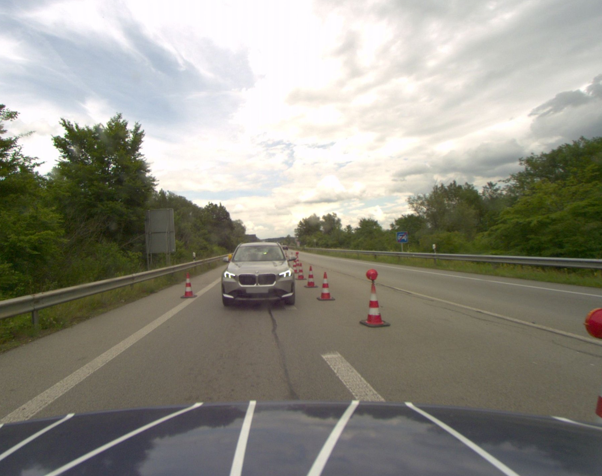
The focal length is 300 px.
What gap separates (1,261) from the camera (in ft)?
21.7

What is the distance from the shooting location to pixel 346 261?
87.6 feet

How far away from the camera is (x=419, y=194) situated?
49627 mm

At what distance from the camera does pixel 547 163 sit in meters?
70.1

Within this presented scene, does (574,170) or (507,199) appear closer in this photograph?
(574,170)

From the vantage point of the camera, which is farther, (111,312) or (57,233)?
(57,233)

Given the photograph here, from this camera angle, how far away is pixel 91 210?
13545 mm

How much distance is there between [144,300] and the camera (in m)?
8.84

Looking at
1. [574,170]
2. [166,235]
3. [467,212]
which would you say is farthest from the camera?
[467,212]

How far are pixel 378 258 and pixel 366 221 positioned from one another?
138 ft

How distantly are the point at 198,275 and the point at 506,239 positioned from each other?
18.9m

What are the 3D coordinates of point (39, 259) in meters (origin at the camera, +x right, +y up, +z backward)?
(-7.32, -0.60, -7.39)

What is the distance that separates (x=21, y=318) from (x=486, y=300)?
10728 mm

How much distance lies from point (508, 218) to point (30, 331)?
2095cm

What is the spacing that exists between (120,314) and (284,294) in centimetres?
426

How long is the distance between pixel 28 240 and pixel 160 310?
4.42 m

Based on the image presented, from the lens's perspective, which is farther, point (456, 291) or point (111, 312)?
point (456, 291)

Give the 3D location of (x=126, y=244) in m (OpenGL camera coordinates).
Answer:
(-10.11, -0.38, -16.11)

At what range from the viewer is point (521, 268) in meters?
15.7

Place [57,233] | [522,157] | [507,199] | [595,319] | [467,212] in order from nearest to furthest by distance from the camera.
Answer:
[595,319] < [57,233] < [467,212] < [507,199] < [522,157]

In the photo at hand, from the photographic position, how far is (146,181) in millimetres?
15323

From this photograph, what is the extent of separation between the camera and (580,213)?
16737 mm

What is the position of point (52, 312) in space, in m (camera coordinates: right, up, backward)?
(-4.95, -1.46, -5.25)
